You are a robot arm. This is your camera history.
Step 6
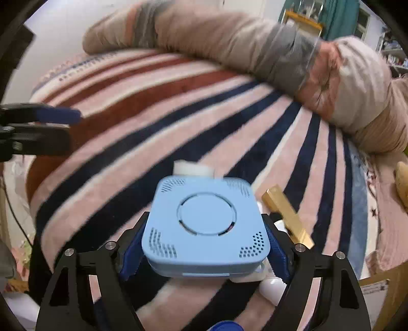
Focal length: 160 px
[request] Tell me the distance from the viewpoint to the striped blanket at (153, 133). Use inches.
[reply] 8.1
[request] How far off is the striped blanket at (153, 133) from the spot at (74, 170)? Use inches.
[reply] 4.8
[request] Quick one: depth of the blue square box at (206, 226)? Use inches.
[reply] 3.6
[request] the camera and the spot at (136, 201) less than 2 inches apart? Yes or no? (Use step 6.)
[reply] No
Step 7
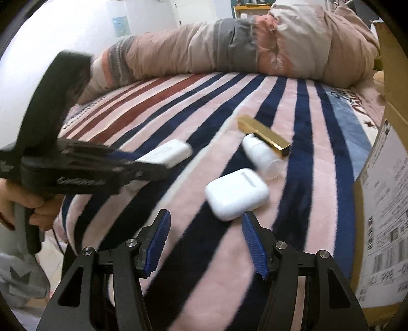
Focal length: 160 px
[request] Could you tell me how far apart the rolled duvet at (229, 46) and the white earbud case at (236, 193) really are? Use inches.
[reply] 20.3
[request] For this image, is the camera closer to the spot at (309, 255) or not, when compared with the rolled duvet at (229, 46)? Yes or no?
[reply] Yes
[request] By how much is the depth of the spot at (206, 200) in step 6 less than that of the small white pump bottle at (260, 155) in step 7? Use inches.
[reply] 1.4
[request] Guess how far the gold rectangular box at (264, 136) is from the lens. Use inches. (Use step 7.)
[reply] 6.9
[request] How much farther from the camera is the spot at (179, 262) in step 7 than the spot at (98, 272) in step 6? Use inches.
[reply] 2.4
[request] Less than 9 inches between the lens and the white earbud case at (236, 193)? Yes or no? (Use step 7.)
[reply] Yes
